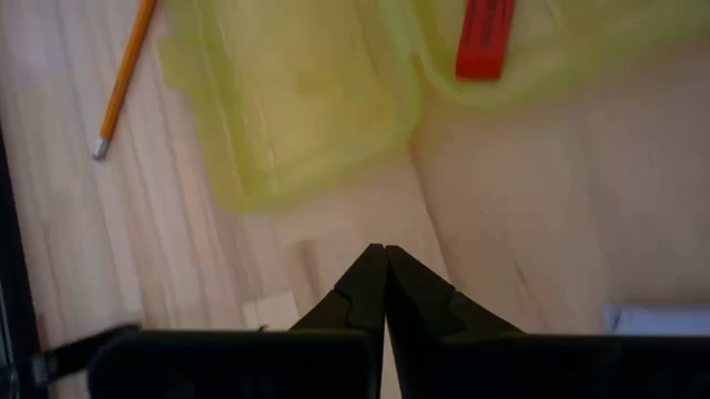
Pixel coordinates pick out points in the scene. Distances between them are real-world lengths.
Question: How far is pixel <87, 195> from pixel <107, 211>? Answer in a sentence.
Answer: As the crow flies, pixel <87, 195> to pixel <107, 211> is 3.1 centimeters.

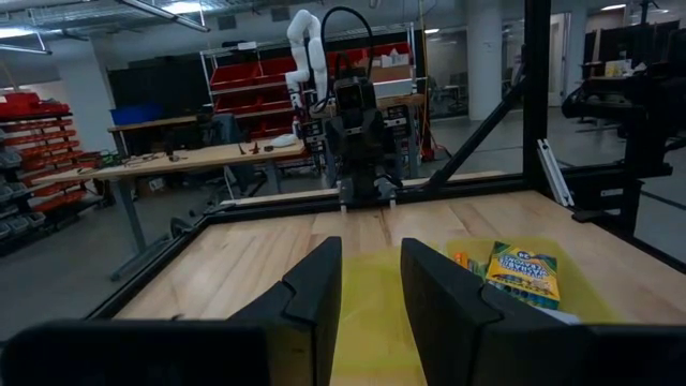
Question: How far is pixel <68, 229> from pixel <196, 15>? Answer in a sentence.
Answer: As the crow flies, pixel <68, 229> to pixel <196, 15> is 341.2 centimeters.

